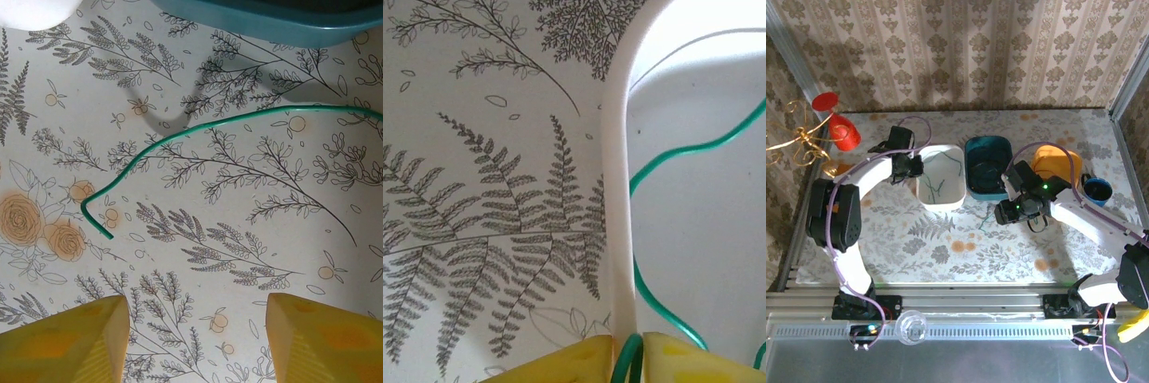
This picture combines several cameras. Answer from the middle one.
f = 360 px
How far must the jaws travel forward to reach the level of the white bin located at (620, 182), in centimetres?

Around 1.5 cm to go.

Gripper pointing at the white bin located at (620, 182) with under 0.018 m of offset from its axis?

no

